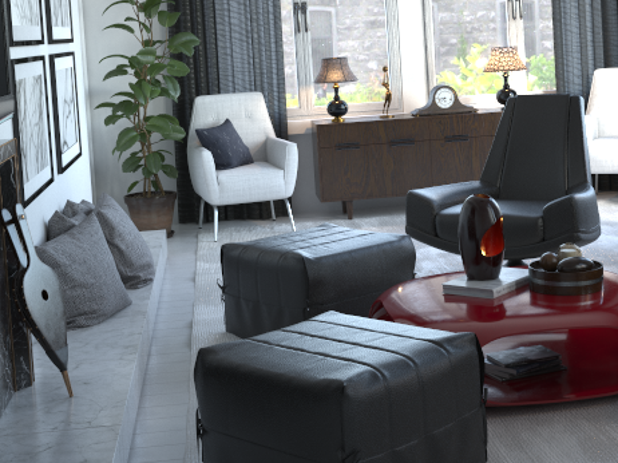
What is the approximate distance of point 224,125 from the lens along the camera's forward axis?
7.17 m

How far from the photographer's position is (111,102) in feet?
24.9

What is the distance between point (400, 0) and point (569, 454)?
4820 millimetres

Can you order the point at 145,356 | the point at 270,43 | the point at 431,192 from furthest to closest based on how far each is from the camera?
1. the point at 270,43
2. the point at 431,192
3. the point at 145,356

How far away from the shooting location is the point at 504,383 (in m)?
3.92

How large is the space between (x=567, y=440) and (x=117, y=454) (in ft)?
4.06

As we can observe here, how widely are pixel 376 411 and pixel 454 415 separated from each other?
30 centimetres

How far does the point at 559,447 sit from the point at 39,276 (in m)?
1.59

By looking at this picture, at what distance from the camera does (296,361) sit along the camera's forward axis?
9.97ft

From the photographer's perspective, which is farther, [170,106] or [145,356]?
[170,106]

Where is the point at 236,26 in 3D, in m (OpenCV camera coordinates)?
(-0.46, -1.30, 7.43)

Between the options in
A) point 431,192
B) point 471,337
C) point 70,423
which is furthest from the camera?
point 431,192

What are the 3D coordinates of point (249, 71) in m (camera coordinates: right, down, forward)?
(-0.38, -1.01, 7.47)

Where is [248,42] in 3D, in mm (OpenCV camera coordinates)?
(-387, -1196, 7437)

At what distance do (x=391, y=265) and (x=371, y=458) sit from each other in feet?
5.75

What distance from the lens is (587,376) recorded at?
12.9 ft

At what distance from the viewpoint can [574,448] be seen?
131 inches

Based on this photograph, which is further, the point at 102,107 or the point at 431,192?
the point at 102,107

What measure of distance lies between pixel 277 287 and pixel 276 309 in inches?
3.5

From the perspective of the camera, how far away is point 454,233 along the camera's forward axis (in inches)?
204

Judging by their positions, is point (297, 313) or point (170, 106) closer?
point (297, 313)

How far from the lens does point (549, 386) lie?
12.6 ft

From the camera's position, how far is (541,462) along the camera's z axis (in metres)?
3.25
